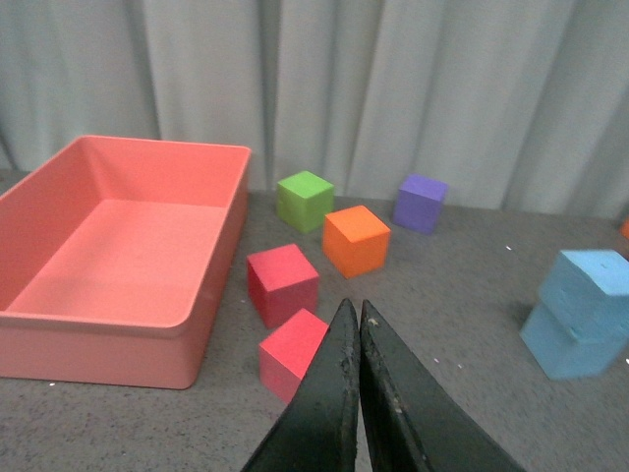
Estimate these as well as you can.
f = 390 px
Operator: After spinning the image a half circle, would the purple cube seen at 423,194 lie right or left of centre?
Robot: left
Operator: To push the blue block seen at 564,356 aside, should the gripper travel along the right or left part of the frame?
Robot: right
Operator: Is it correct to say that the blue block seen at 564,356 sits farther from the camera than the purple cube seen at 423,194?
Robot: no
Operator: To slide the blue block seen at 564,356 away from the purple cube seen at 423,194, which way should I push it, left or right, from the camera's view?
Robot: right
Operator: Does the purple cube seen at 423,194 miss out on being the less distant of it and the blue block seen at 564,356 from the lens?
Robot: yes
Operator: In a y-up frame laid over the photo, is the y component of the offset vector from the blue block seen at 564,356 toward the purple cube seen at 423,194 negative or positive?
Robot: positive
